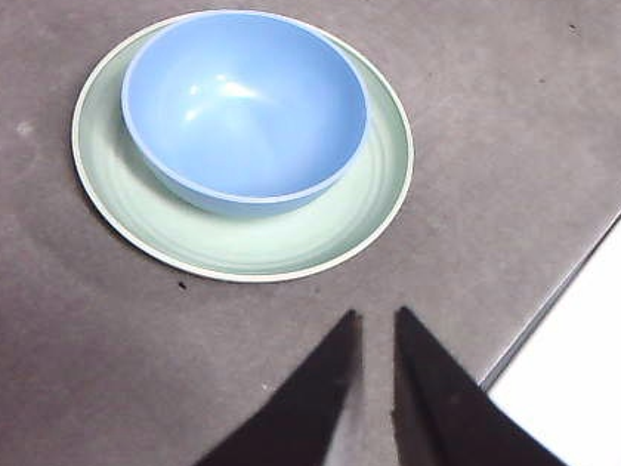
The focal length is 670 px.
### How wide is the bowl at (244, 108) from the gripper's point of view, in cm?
14.0 centimetres

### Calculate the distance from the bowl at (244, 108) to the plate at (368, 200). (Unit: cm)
10.4 centimetres

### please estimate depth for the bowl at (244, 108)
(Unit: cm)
44.2 centimetres

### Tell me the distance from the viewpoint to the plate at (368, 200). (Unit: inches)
16.4 inches

